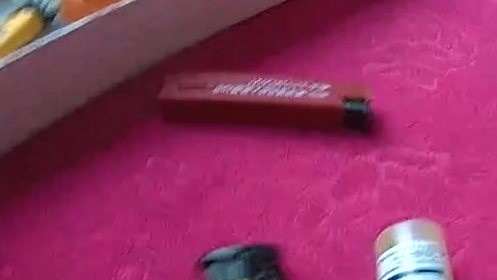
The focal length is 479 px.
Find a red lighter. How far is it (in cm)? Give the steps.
Pixel: (263, 95)
Opposite edges: (158, 93), (373, 109)
Span in the image = √((373 - 158)² + (109 - 93)²) = 216 px
Actual span ≈ 7.0 cm
Distance from the camera = focal length · actual span / span in the image = 479 · 7.0 / 216 = 15.5 cm
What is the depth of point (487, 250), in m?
0.127
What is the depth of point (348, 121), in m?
0.151
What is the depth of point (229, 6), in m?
0.180
